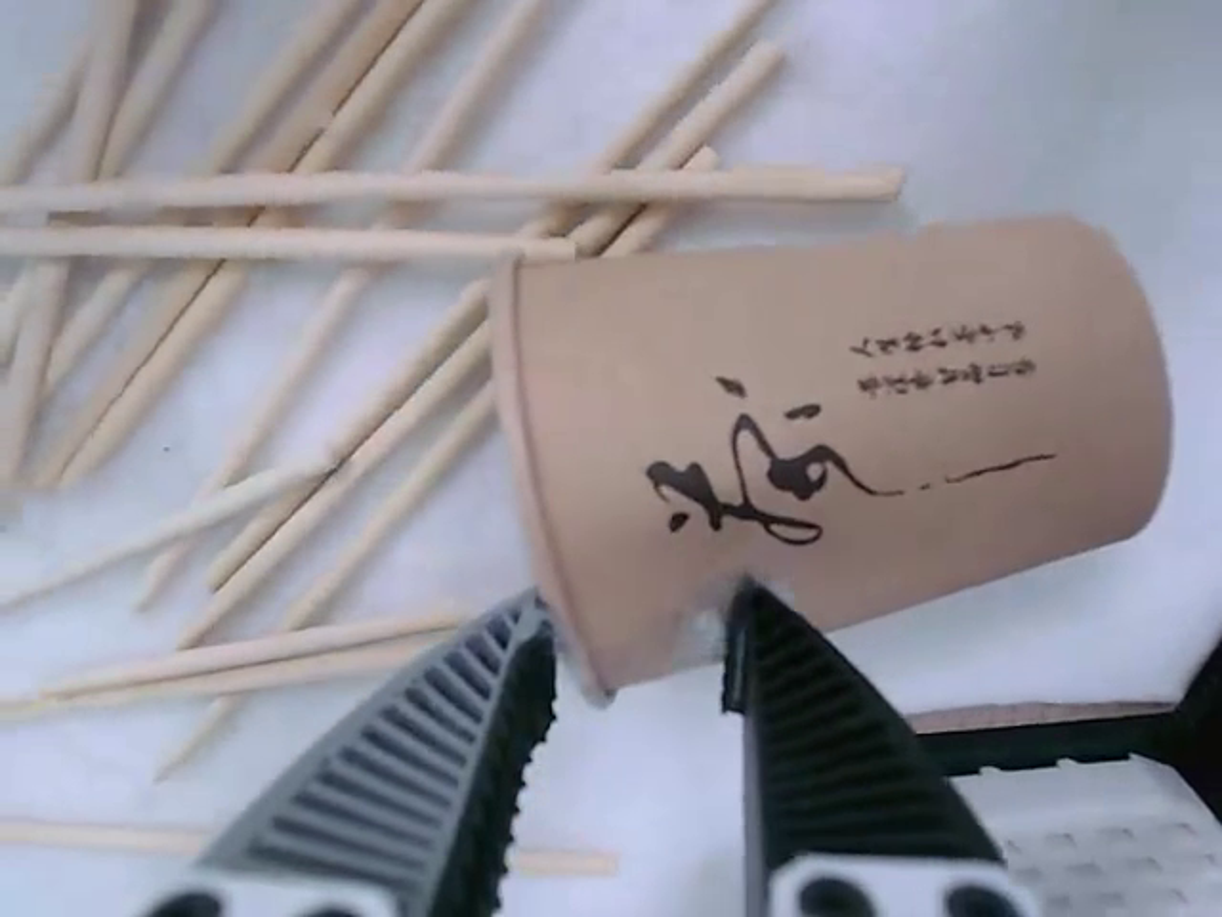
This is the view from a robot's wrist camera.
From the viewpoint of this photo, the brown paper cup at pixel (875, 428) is 12 cm away.
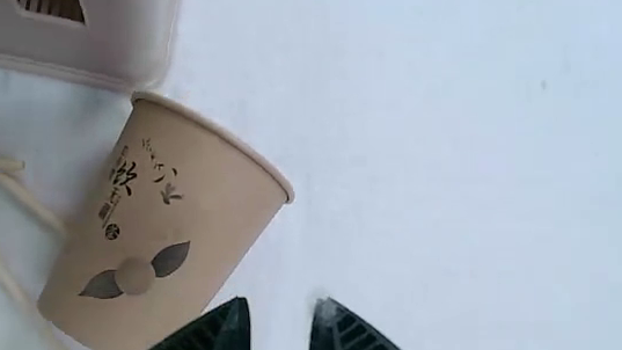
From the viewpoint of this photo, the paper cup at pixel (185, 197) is 18 cm away.
